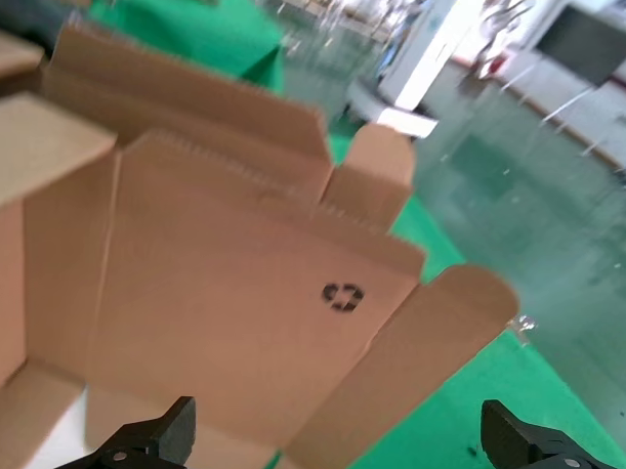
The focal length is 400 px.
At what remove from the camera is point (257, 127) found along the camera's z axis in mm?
208

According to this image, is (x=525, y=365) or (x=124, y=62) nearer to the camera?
(x=124, y=62)

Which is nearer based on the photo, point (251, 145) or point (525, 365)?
point (251, 145)

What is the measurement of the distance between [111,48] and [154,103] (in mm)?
31

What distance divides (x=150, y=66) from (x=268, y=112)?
0.201ft

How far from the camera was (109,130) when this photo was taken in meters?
0.213

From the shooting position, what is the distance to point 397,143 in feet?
0.840

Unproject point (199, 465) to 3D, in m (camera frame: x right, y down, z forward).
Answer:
(-0.090, 0.184, 0.316)

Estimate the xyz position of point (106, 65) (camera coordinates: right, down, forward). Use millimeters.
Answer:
(-102, -83, 196)

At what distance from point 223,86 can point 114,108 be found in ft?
0.196

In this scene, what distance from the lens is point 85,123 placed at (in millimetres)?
198

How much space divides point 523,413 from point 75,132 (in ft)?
1.890

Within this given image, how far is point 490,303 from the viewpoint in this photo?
0.197m

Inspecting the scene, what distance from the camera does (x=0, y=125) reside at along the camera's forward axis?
0.550 feet

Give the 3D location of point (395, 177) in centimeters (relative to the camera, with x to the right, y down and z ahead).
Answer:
(5.1, -3.5, 24.7)

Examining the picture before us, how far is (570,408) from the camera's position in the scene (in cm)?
55.4

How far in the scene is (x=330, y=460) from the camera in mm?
319

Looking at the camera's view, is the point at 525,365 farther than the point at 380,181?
Yes

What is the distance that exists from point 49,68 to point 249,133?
0.342ft

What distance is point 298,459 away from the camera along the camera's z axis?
33.3 cm

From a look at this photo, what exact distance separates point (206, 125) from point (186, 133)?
1.1 cm
